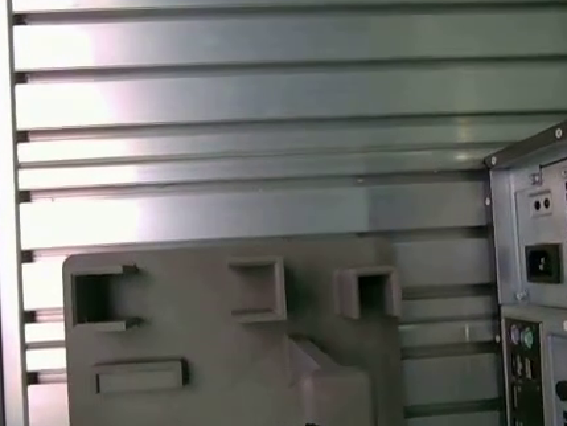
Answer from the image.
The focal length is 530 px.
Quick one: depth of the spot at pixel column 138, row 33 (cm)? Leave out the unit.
35.8

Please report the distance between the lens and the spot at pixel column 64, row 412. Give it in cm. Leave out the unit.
32.4

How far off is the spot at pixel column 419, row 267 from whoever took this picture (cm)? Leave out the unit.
35.9

